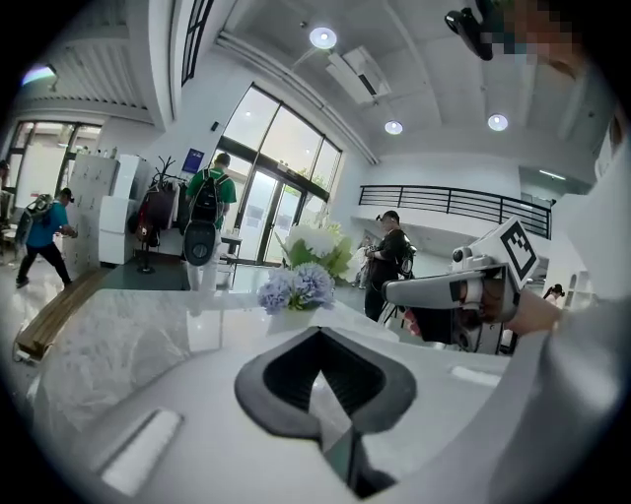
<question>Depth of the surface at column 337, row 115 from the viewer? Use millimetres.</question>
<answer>I'd estimate 3296 mm.</answer>
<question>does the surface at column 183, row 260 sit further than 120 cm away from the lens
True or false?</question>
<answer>True</answer>
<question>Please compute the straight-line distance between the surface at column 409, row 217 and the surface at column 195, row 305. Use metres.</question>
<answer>About 4.966 m, straight-line.</answer>
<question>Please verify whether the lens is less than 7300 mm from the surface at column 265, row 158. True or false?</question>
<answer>True</answer>
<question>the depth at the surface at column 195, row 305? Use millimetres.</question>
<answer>Roughly 447 mm.</answer>
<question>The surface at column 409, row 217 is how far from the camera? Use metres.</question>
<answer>3.987 m from the camera.</answer>
